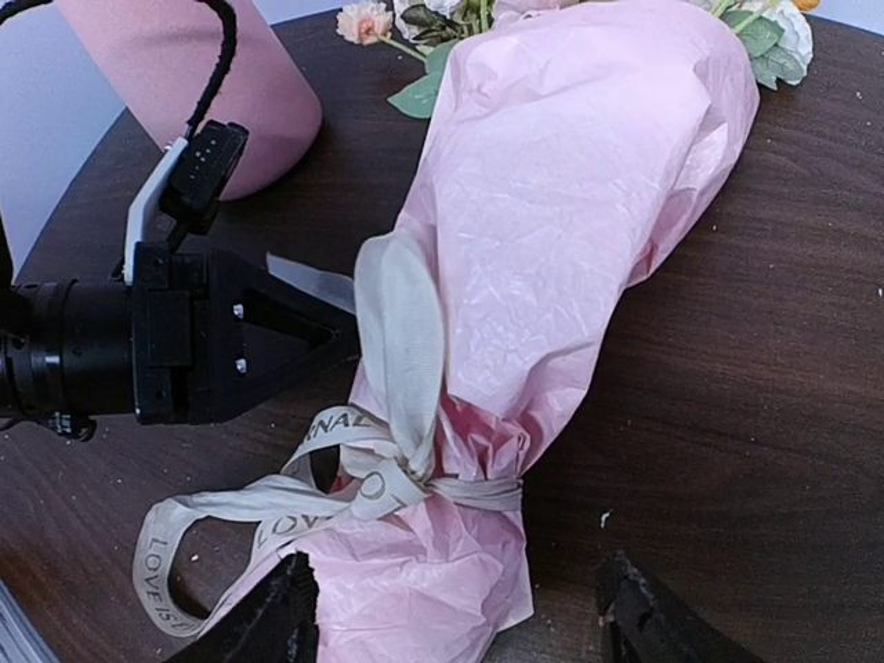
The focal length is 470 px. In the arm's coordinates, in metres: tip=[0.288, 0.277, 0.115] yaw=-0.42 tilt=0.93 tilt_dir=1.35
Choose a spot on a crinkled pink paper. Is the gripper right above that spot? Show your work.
Crinkled pink paper: pixel (590, 125)
Spot straight below the gripper: (503, 570)
Error right in the picture: about 0.049 m
Error up in the picture: about 0.128 m
Picture right, in the arm's axes = (cos(yaw), sin(yaw)) = (cos(-0.42), sin(-0.42)) = (0.913, -0.408)
Picture up, in the arm's axes = (-sin(yaw), cos(yaw)) = (0.408, 0.913)
Move = error right * picture right + error up * picture up = 0.049 * (0.913, -0.408) + 0.128 * (0.408, 0.913) = (0.097, 0.097) m
Goal = tip + move = (0.288, 0.277) + (0.097, 0.097) = (0.385, 0.374) m
Distance to move = sqrt(0.097^2 + 0.097^2) = 0.137 m
Lined up (within 0.02 m)? 0.137 >= 0.02, so no
